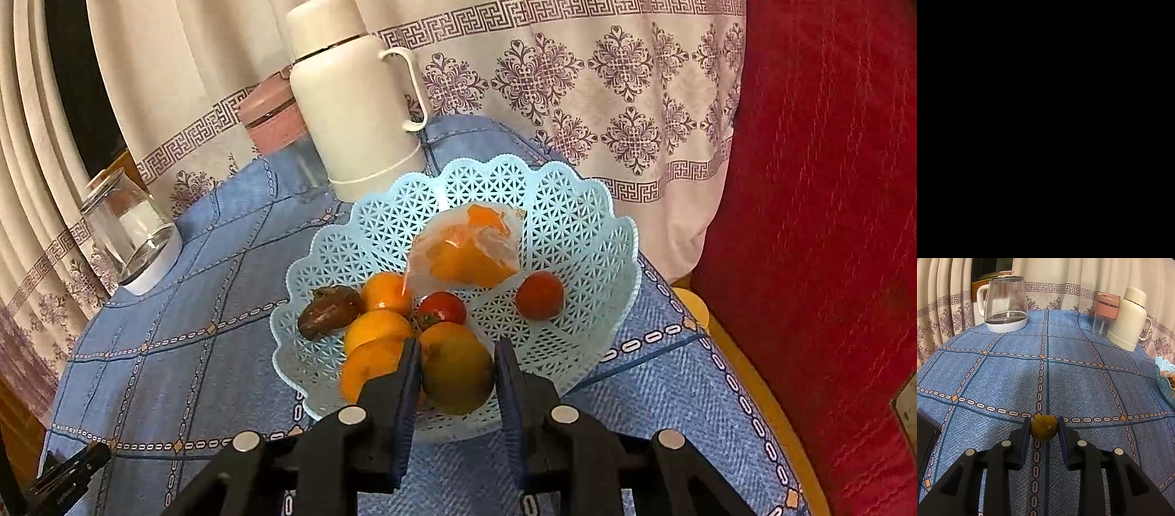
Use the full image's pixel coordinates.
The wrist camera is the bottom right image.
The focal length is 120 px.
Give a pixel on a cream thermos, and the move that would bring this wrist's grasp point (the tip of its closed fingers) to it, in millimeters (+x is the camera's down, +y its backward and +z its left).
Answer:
[1128,319], offset (-267, -167, -285)

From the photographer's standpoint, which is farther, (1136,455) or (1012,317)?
(1012,317)

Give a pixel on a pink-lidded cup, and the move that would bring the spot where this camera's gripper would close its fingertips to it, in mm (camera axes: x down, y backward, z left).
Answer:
(1105, 315), offset (-275, -194, -201)

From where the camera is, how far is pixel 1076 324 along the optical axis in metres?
0.440

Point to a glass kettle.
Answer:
(1005,310)

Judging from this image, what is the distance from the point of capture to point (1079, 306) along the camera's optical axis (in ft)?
1.551

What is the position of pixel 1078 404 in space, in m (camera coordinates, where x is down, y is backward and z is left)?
(0.024, -0.167, -0.046)

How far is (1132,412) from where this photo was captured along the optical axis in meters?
0.161

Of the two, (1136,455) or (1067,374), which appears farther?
(1067,374)

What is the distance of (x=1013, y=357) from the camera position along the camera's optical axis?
0.229 metres

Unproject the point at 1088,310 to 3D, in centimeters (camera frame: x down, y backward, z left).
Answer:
(-37.8, -48.6, -21.2)

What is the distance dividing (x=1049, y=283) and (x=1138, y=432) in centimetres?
61.2

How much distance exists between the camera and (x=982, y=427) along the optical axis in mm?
125

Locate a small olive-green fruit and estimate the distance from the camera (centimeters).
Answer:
(1044, 428), 10.7 centimeters

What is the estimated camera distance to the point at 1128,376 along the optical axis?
23.0 centimetres

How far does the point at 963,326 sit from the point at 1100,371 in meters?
0.641

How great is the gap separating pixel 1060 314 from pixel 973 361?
1.273ft

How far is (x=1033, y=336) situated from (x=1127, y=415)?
0.287 m

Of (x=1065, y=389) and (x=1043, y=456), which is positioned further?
(x=1065, y=389)

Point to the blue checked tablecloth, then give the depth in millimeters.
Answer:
[1005, 381], 182 millimeters

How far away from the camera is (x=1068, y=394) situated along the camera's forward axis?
17.8cm

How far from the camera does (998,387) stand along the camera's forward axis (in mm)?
172
